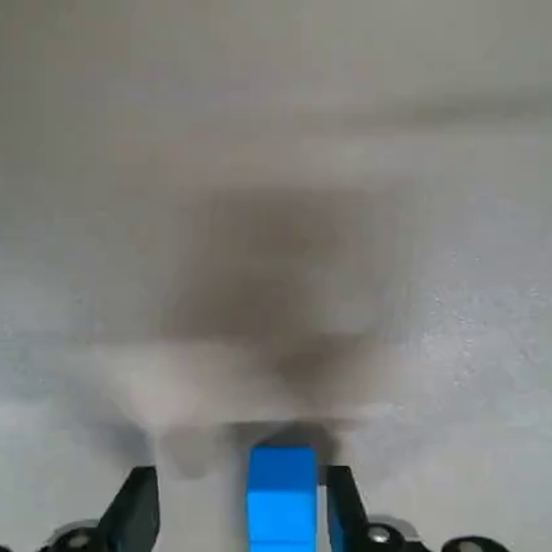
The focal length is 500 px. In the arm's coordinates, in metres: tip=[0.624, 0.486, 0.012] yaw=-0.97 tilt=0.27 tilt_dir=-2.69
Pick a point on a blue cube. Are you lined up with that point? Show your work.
Blue cube: at (283, 492)
Spot straight below the gripper: (245, 483)
Offset right in the image ≈ 0.012 m
Offset up in the image ≈ 0.015 m
Image right, in the arm's axes = (cos(yaw), sin(yaw)) = (cos(-0.97), sin(-0.97)) = (0.565, -0.825)
Image up, in the arm's axes = (-sin(yaw), cos(yaw)) = (0.825, 0.565)
Move = offset right × image right + offset up × image up = 0.012 × (0.565, -0.825) + 0.015 × (0.825, 0.565) = (0.019, -0.001) m
Target = tip + move = (0.624, 0.486) + (0.019, -0.001) = (0.643, 0.485) m
Length of the move = √(0.019² + (-0.001)²) = 0.019 m
Lined up (within 0.02 m)? 0.019 < 0.02, so yes
